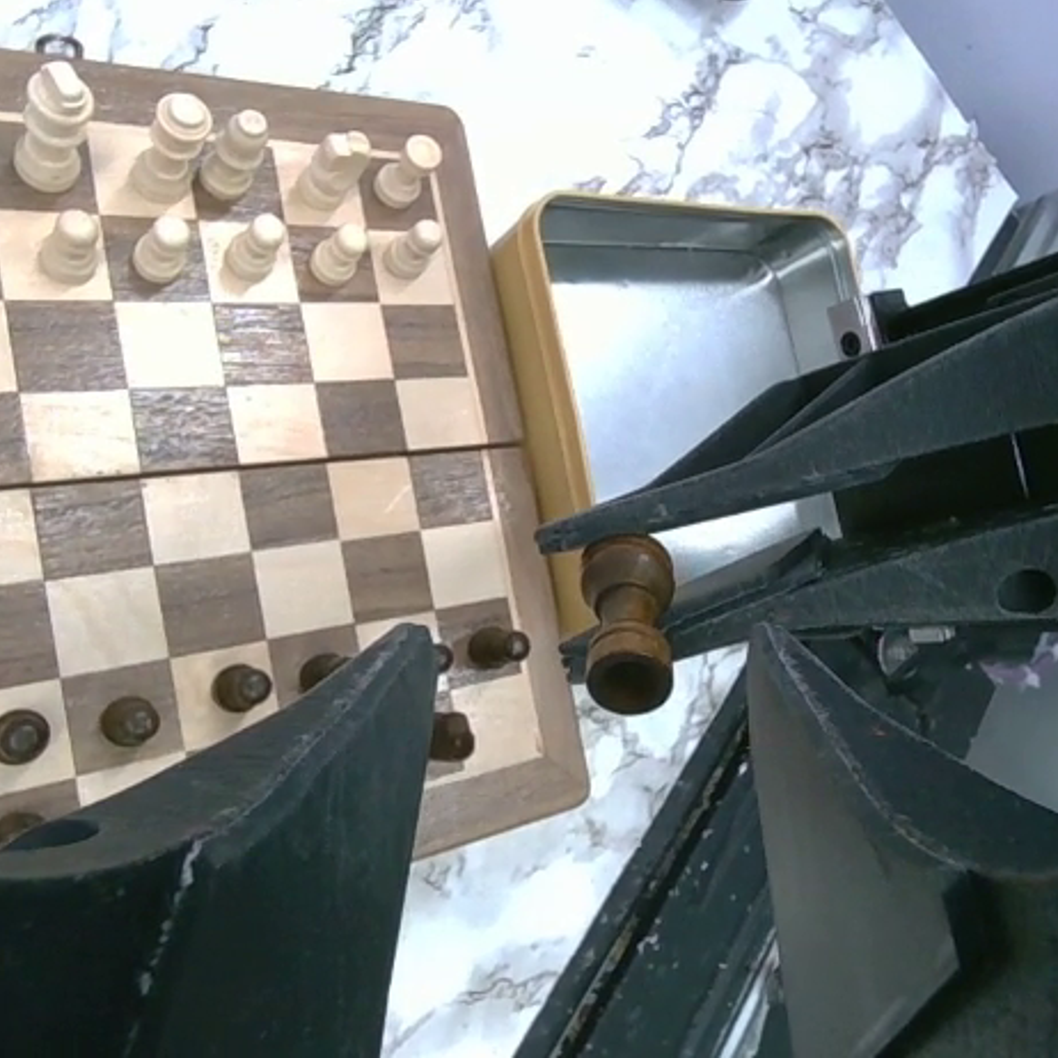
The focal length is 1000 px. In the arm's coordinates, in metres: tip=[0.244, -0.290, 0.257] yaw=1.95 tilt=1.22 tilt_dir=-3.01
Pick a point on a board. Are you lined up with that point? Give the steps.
Board: at (37, 495)
Going straight down, the gripper lands at: (239, 725)
Gap right in the image ~ -0.067 m
Gap up in the image ~ 0.066 m
Image right, in the arm's axes = (cos(yaw), sin(yaw)) = (cos(1.95), sin(1.95)) = (-0.370, 0.929)
Image up, in the arm's axes = (-sin(yaw), cos(yaw)) = (-0.929, -0.370)
Move = gap right * image right + gap up * image up = -0.067 * (-0.370, 0.929) + 0.066 * (-0.929, -0.370) = (-0.037, -0.087) m
Target = tip + move = (0.244, -0.290) + (-0.037, -0.087) = (0.207, -0.377) m
Length of the move = sqrt((-0.037)**2 + (-0.087)**2) = 0.095 m
Lined up (within 0.02 m)? 0.095 >= 0.02, so no
